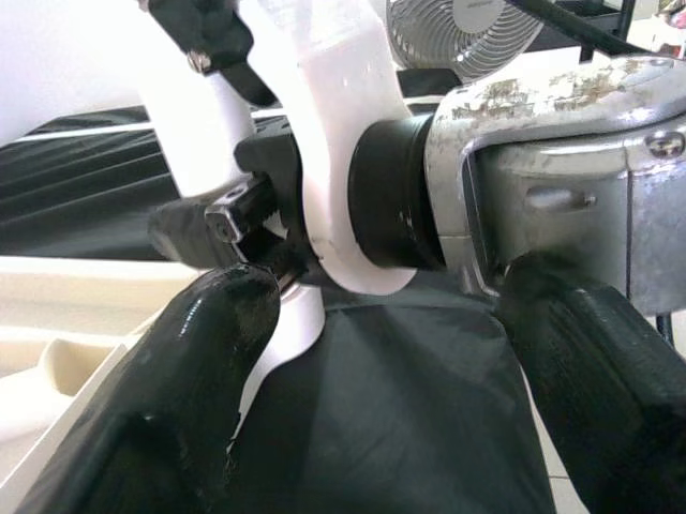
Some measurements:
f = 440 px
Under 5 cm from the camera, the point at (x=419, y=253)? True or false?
False
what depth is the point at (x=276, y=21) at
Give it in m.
About 0.092 m
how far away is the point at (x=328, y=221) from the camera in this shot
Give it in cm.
About 10.6 cm
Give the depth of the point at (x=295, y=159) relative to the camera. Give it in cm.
About 10.6 cm
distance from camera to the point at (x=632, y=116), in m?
About 0.073 m
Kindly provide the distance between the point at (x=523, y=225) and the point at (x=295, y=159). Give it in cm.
About 5.4 cm
